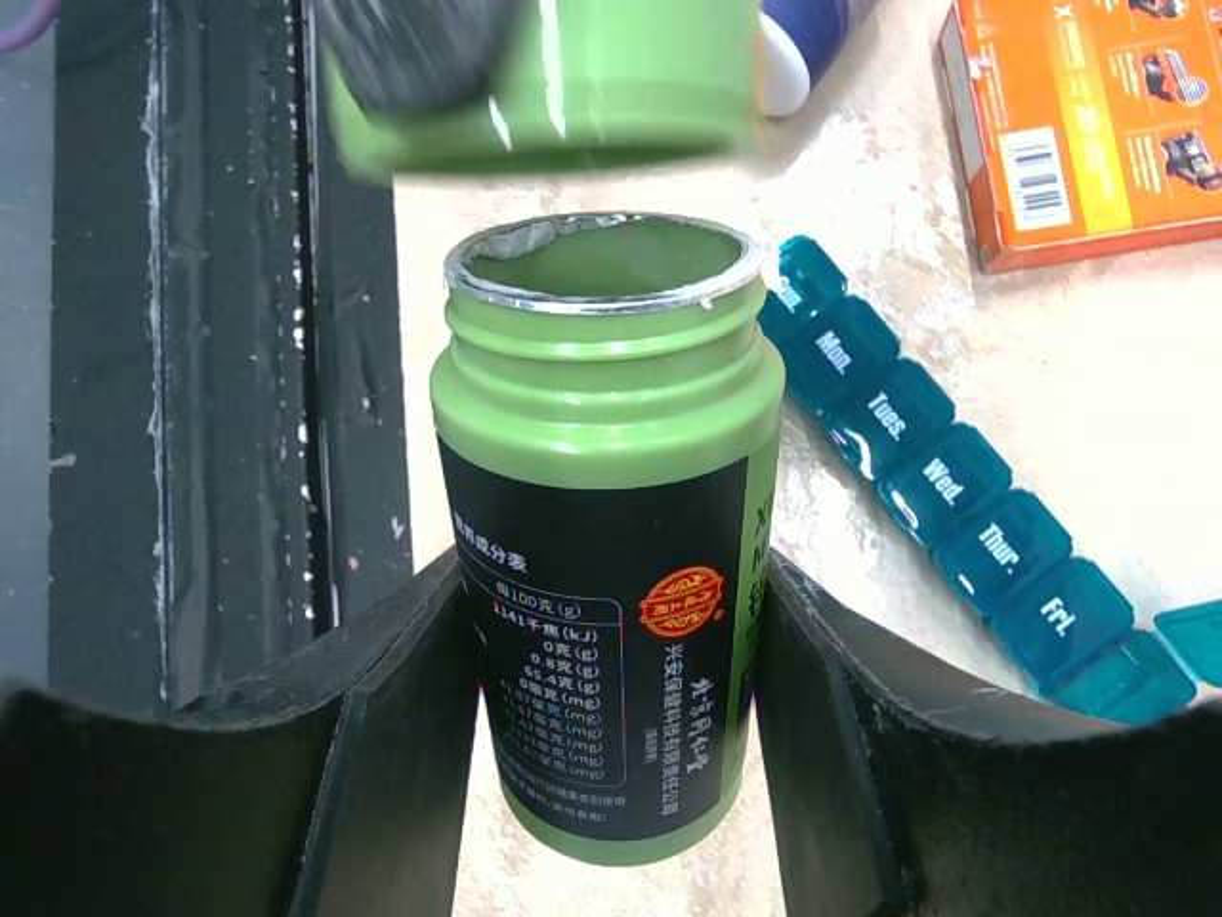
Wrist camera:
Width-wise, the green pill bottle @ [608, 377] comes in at 4.5 cm.
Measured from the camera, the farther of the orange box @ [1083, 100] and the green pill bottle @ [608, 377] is the orange box.
